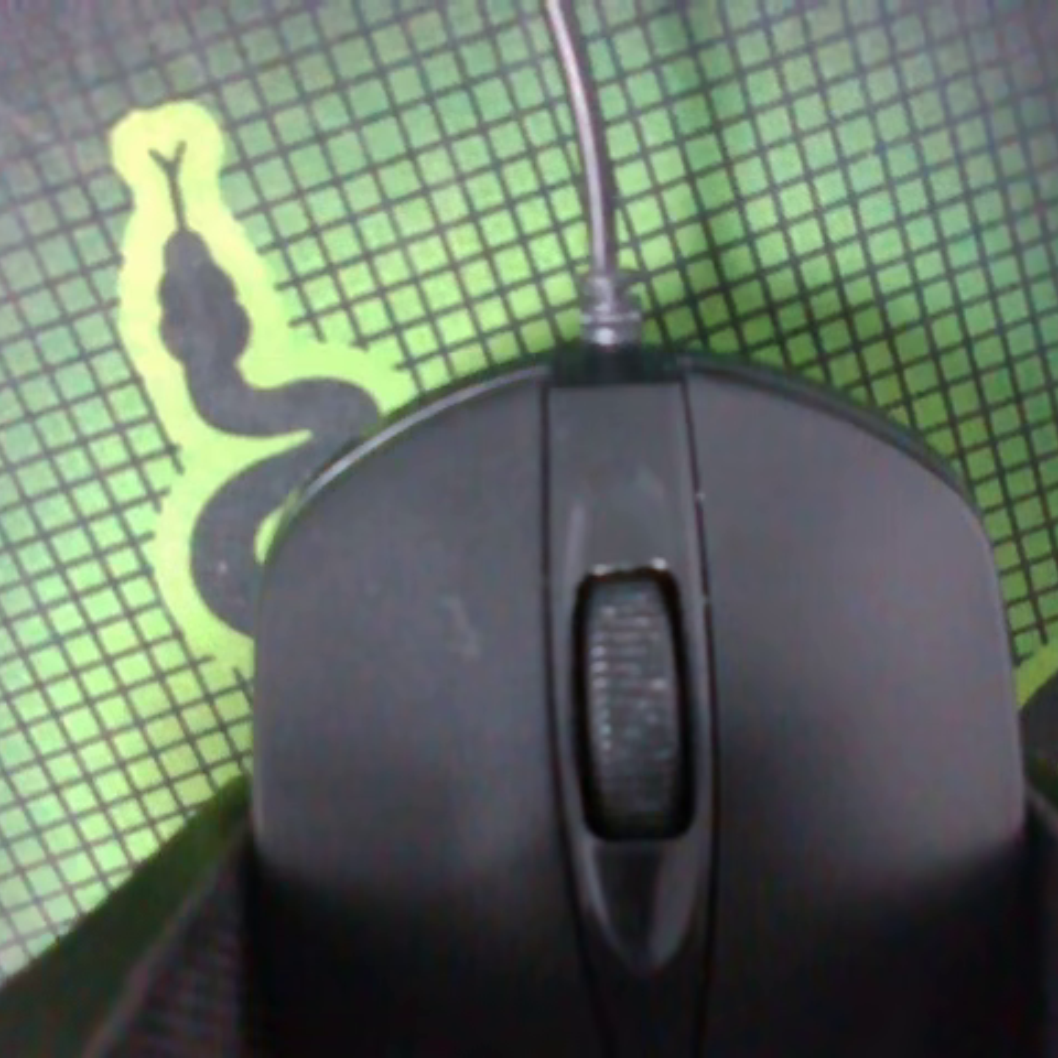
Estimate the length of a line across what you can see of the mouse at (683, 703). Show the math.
Actual size ≈ 6.0 cm
Endpoints: (256, 703), (1015, 703)
Apparent size = 1015 - 256 = 759 px
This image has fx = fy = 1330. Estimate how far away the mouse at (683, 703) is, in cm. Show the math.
Distance = focal length * actual size / apparent size = 1330 * 6.0 / 759 = 10.5 cm
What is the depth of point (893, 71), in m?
0.129
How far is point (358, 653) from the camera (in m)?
0.103
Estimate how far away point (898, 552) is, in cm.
10.6
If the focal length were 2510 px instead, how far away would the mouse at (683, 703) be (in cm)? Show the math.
Distance = focal length * actual size / apparent size = 2510 * 6.0 / 759 = 19.8 cm
